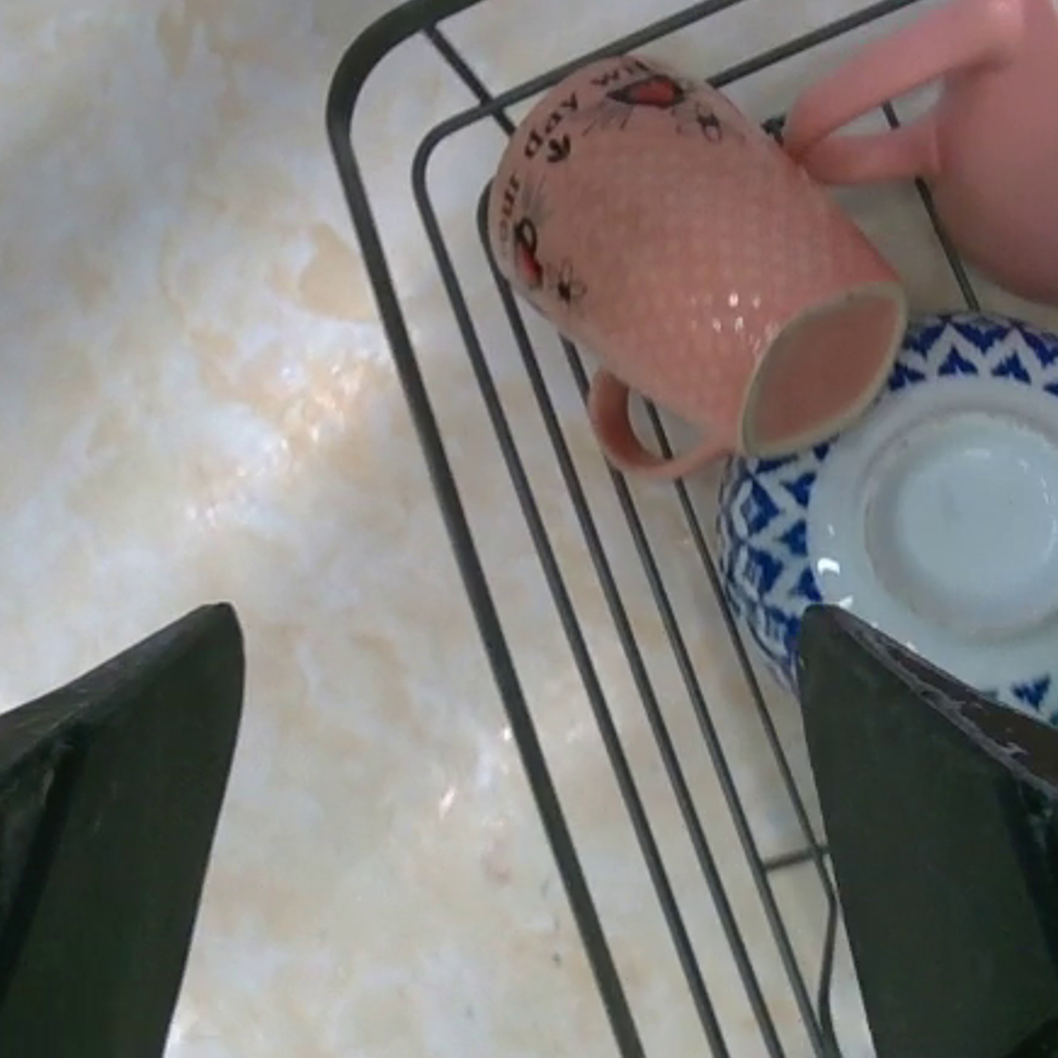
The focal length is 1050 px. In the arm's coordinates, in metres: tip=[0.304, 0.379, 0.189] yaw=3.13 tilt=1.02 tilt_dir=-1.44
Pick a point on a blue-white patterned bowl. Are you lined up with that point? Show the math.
Blue-white patterned bowl: at (981, 518)
Spot straight below the gripper: (660, 629)
Gap right in the picture ≈ 0.078 m
Gap up in the picture ≈ 0.024 m
Picture right, in the arm's axes = (cos(yaw), sin(yaw)) = (cos(3.13), sin(3.13)) = (-1.000, 0.012)
Picture up, in the arm's axes = (-sin(yaw), cos(yaw)) = (-0.012, -1.000)
Move = gap right × picture right + gap up × picture up = 0.078 × (-1.000, 0.012) + 0.024 × (-0.012, -1.000) = (-0.078, -0.023) m
Goal = tip + move = (0.304, 0.379) + (-0.078, -0.023) = (0.226, 0.356) m
Length of the move = √((-0.078)² + (-0.023)²) = 0.081 m
Lined up (within 0.02 m)? 0.081 ≥ 0.02, so no
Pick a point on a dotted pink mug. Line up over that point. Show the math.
Dotted pink mug: at (695, 263)
Spot straight below the gripper: (660, 629)
Gap right in the picture ≈ 0.020 m
Gap up in the picture ≈ 0.073 m
Picture right, in the arm's axes = (cos(yaw), sin(yaw)) = (cos(3.13), sin(3.13)) = (-1.000, 0.012)
Picture up, in the arm's axes = (-sin(yaw), cos(yaw)) = (-0.012, -1.000)
Move = gap right × picture right + gap up × picture up = 0.020 × (-1.000, 0.012) + 0.073 × (-0.012, -1.000) = (-0.021, -0.073) m
Goal = tip + move = (0.304, 0.379) + (-0.021, -0.073) = (0.283, 0.306) m
Length of the move = √((-0.021)² + (-0.073)²) = 0.076 m
Lined up before moving (within 0.02 m)? 0.076 ≥ 0.02, so no
